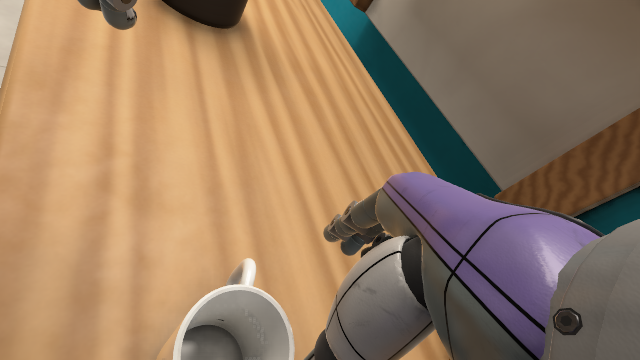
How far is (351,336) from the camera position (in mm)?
90

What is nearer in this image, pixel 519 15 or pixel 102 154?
pixel 102 154

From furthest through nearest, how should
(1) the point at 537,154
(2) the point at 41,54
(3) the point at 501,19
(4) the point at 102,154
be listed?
(3) the point at 501,19 → (1) the point at 537,154 → (2) the point at 41,54 → (4) the point at 102,154

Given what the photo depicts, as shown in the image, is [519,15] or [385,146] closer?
[385,146]

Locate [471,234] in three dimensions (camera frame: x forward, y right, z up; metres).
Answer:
(0.068, 0.036, -0.013)

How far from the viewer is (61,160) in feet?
0.924

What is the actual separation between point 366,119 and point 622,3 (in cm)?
82.9

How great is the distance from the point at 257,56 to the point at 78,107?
14.61 inches

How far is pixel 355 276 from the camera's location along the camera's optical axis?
93 millimetres

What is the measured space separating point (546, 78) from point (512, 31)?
0.222 meters

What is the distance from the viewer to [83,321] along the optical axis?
0.222 m

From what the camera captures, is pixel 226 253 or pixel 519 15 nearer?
pixel 226 253

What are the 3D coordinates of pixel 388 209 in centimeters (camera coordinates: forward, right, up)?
(11.6, 2.7, -1.2)

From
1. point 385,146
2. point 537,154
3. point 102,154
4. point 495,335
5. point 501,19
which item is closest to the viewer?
point 495,335

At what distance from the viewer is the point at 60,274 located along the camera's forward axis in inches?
9.09

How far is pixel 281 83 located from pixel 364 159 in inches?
9.26

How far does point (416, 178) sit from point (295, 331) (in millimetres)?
257

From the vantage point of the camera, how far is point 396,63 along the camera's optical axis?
67.11 inches

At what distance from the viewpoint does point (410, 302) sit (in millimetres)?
81

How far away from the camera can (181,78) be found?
0.446 meters

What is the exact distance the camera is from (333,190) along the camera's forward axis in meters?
0.485

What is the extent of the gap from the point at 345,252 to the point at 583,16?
3.867ft

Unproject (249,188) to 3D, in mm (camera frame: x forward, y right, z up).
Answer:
(389, -95, -11)
